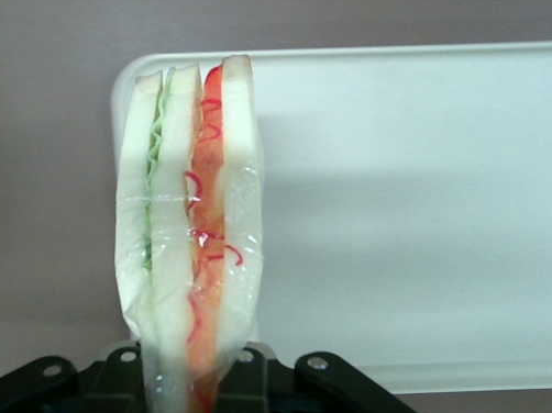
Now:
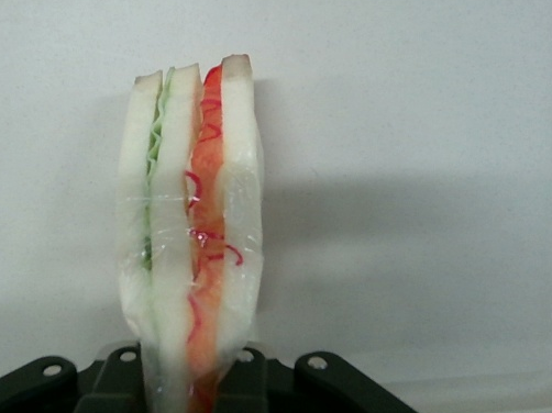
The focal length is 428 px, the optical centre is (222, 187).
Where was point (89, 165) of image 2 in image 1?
[282, 210]
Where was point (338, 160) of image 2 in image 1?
[448, 213]
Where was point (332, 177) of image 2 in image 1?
[443, 224]
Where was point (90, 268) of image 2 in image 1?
[275, 278]
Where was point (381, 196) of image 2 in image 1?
[474, 237]
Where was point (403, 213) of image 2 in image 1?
[488, 249]
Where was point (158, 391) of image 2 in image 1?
moved
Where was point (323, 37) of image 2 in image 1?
[446, 133]
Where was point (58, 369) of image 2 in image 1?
on the gripper
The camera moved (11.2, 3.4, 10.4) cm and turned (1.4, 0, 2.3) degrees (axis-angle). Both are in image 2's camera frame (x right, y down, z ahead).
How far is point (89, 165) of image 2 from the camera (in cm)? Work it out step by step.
Match in image 1: (282, 210)
Lens distortion: small
With the camera's turn undone = (282, 210) rotated by (-1.4, 0, -2.3) degrees = (283, 218)
Parallax in x = 283 − 89 = 194 px
Pixels from centre = 283 − 222 = 61 px
Depth = (focal length × move right − pixels from centre × move ahead) / parallax = (428 × 11.2 − 61 × 10.4) / 194 = (4793.6 − 634.4) / 194 = 4159.2 / 194 = 21.4 cm
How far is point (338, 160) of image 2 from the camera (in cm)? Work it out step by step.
Match in image 1: (448, 213)
Lens distortion: small
With the camera's turn undone = (448, 213) rotated by (-1.4, 0, -2.3) degrees = (449, 214)
Parallax in x = 449 − 338 = 111 px
Pixels from centre = 449 − 222 = 227 px
Depth = (focal length × move right − pixels from centre × move ahead) / parallax = (428 × 11.2 − 227 × 10.4) / 111 = (4793.6 − 2360.8) / 111 = 2432.8 / 111 = 21.9 cm
